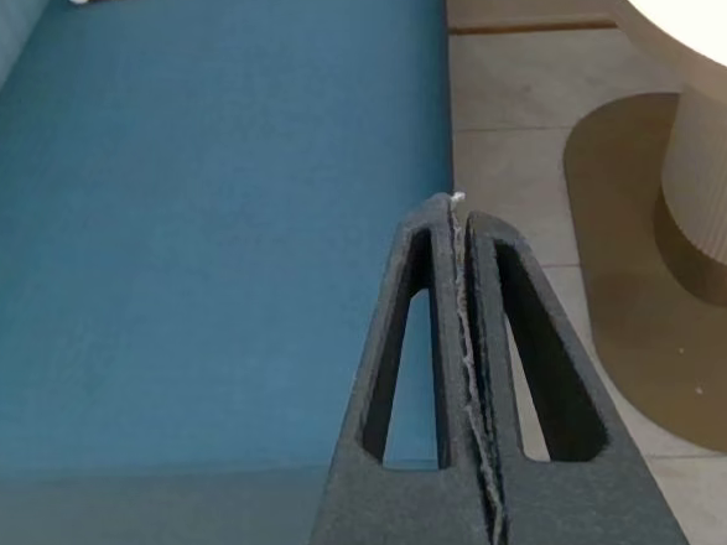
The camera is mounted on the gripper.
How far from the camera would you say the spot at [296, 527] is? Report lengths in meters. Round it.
0.67 meters
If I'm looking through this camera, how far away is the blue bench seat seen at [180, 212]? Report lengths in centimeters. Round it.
76 centimeters
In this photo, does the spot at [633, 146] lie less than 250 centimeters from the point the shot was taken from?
yes
